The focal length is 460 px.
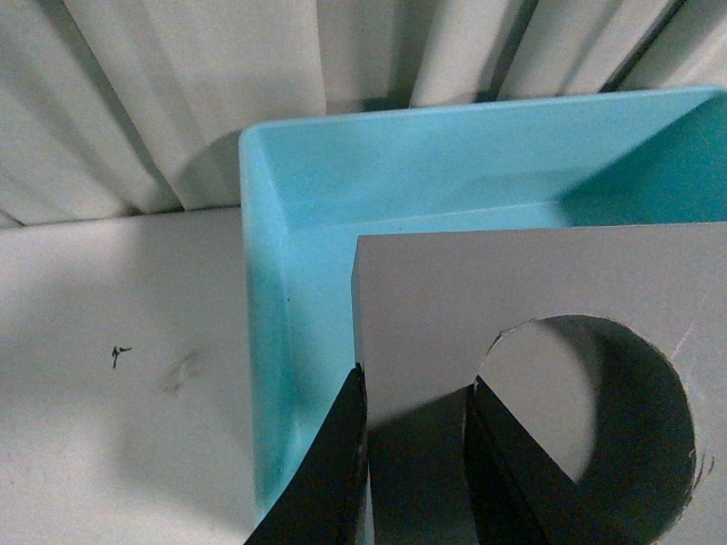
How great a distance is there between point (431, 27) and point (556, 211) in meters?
0.19

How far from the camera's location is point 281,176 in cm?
29.0

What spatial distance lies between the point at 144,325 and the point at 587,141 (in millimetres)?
330

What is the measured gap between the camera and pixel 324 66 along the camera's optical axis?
259 mm

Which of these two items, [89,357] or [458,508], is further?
[89,357]

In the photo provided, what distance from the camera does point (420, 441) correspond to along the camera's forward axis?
8.8 cm

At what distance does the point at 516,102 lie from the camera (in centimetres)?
27.7

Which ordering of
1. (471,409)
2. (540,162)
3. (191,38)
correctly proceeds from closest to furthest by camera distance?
(471,409) < (191,38) < (540,162)

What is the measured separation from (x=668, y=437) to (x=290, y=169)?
0.24 metres

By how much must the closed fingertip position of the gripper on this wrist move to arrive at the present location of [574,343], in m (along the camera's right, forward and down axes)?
(0.040, 0.004, -0.006)

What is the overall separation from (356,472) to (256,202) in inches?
8.03

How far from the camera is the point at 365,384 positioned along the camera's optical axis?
9.1 centimetres

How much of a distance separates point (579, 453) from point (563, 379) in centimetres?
1.7

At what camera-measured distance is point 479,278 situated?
0.308ft

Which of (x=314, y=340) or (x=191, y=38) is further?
(x=314, y=340)

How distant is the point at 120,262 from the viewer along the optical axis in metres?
0.33

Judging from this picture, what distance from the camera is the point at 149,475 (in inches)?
10.39

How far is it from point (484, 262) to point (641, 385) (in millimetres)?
49

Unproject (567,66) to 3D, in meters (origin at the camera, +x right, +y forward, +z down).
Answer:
(0.120, 0.264, -0.125)

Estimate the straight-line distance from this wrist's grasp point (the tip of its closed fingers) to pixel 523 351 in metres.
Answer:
0.03

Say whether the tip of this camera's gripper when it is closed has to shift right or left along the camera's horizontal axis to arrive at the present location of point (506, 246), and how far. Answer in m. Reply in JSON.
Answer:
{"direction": "right", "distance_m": 0.021}

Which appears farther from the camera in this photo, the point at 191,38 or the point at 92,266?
the point at 92,266

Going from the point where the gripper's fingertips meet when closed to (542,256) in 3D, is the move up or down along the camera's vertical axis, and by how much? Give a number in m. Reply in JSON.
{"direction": "up", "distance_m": 0.026}

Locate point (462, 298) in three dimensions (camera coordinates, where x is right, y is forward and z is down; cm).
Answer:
(2.0, 9.3, 0.4)

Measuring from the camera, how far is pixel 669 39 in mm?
270

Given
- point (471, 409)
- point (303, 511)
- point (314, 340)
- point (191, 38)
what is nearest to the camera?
point (303, 511)

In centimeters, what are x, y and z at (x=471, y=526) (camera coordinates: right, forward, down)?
(2.1, 8.6, 4.7)
